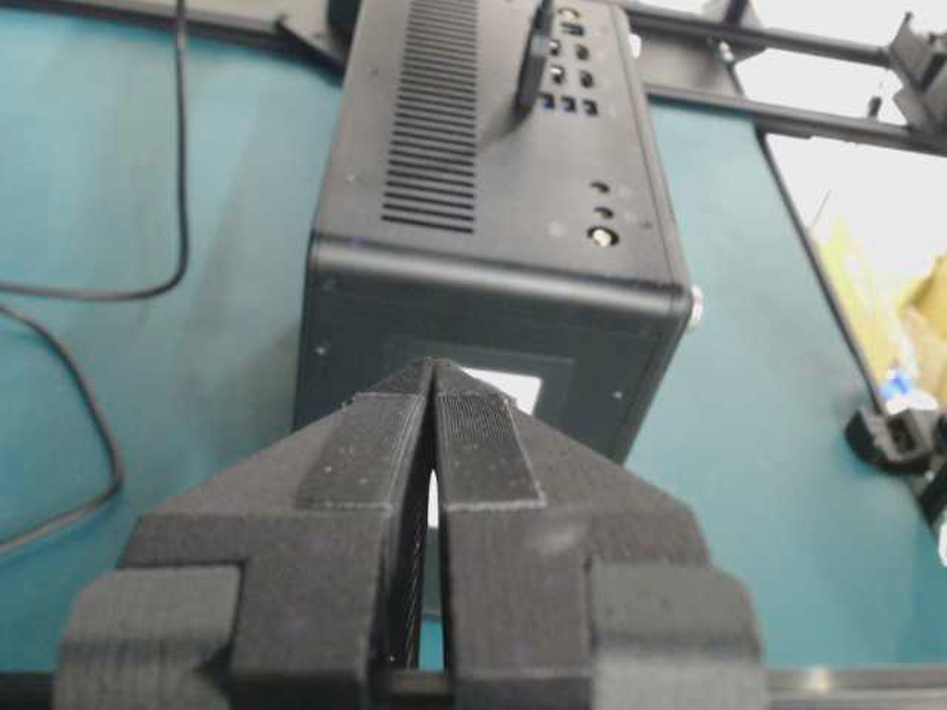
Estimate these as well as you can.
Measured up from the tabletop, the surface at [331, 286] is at 0.181 metres.
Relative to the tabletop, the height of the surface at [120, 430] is 0.000 metres.
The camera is 0.367 metres above the tabletop.
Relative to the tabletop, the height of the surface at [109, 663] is 0.305 metres.
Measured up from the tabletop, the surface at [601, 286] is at 0.193 metres.
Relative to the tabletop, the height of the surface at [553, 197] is 0.195 metres.
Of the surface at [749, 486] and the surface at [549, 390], the surface at [549, 390] is higher.
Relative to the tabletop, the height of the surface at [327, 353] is 0.153 metres.
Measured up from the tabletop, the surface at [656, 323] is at 0.185 metres.
